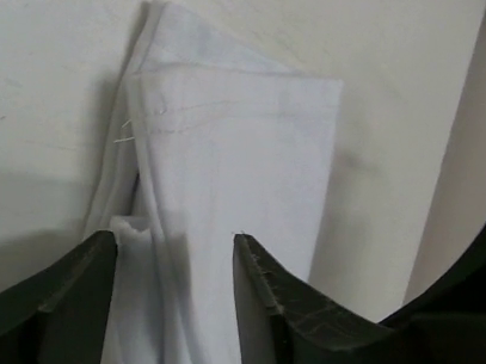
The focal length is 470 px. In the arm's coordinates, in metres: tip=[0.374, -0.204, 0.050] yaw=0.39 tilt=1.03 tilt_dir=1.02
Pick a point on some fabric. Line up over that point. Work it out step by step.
Fabric: at (220, 145)
Going straight down, the gripper lands at: (141, 232)
Offset right in the picture ≈ 0.051 m
Offset up in the picture ≈ 0.019 m
Picture right, in the arm's axes = (cos(yaw), sin(yaw)) = (cos(0.39), sin(0.39)) = (0.925, 0.380)
Picture up, in the arm's axes = (-sin(yaw), cos(yaw)) = (-0.380, 0.925)
Move = offset right × picture right + offset up × picture up = 0.051 × (0.925, 0.380) + 0.019 × (-0.380, 0.925) = (0.040, 0.037) m
Goal = tip + move = (0.374, -0.204) + (0.040, 0.037) = (0.414, -0.167) m
Distance to move = √(0.040² + 0.037²) = 0.054 m
Lined up already (within 0.02 m)? 0.054 ≥ 0.02, so no
